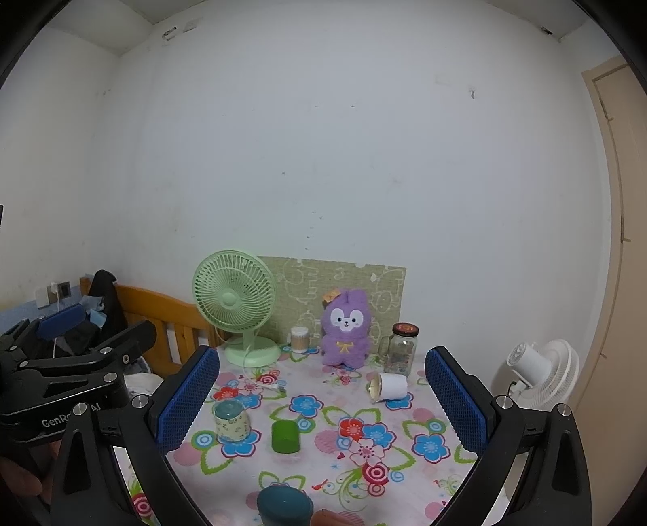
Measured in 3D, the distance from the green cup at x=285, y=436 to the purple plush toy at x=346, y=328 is 36.5 centimeters.
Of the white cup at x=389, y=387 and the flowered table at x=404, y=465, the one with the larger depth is the white cup.
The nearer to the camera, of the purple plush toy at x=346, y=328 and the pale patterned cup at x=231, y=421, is the pale patterned cup.
